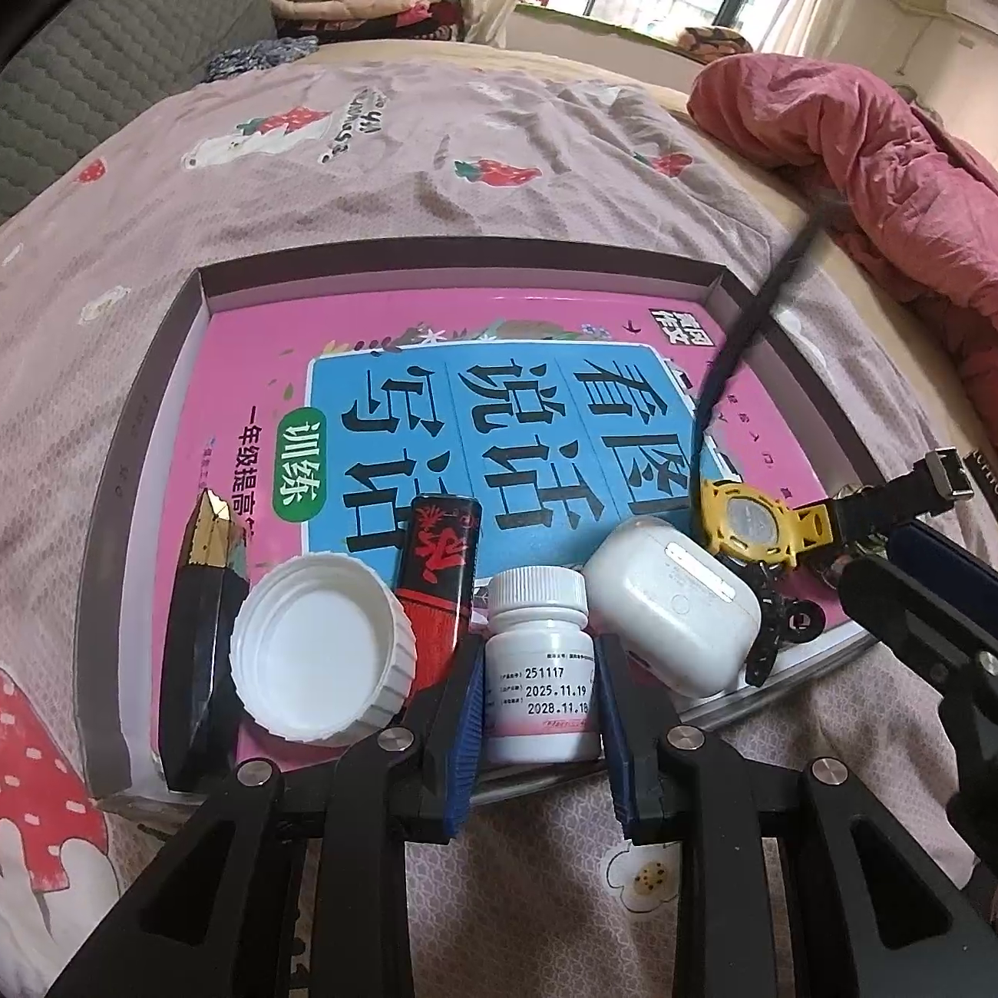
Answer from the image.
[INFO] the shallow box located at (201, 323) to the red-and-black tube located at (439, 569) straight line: 18 cm
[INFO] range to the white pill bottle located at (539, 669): 10 cm
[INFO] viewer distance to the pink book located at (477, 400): 18 cm
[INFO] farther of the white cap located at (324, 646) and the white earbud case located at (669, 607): the white earbud case
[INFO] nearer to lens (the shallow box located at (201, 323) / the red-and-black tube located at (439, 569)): the red-and-black tube
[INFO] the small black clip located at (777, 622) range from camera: 14 cm
